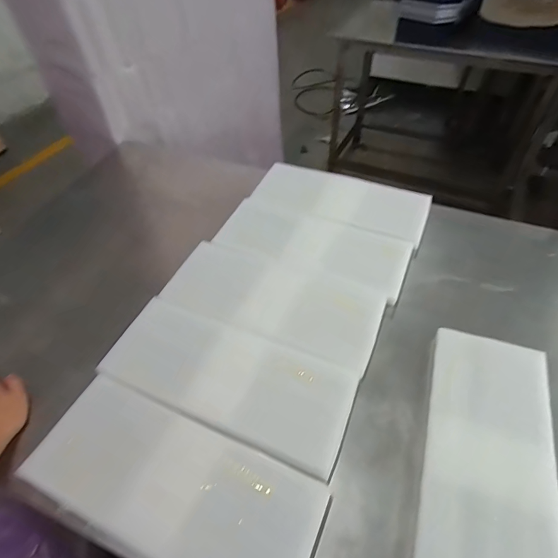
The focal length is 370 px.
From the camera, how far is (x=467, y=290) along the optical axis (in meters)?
0.72

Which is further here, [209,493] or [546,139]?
[546,139]

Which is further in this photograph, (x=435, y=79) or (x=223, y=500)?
(x=435, y=79)

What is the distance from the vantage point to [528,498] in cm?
44.8

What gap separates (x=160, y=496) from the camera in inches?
19.20

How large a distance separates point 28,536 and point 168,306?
0.41m

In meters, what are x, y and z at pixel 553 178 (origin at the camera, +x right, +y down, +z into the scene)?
(1.327, -0.487, 1.795)

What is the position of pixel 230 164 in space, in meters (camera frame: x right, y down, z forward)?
(-0.179, -0.419, 1.355)

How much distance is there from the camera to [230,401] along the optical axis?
22.17 inches

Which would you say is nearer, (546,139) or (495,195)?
(546,139)

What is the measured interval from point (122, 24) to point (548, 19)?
149.2cm

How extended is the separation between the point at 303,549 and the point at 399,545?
0.12 meters

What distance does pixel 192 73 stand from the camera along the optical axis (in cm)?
113.0

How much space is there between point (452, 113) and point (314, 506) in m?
2.53

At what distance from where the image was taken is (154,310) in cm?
63.7

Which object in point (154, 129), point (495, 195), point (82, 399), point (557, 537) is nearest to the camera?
point (557, 537)

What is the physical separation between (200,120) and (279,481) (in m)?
1.11

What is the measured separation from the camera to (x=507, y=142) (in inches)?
83.43

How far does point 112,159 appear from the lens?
3.212 ft

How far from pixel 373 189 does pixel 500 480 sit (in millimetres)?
571

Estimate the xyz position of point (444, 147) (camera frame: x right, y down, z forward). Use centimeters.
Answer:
(109.1, -86.6, 244.2)

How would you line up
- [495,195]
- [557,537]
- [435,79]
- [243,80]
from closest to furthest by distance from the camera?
1. [557,537]
2. [243,80]
3. [495,195]
4. [435,79]

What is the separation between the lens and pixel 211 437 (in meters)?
0.53
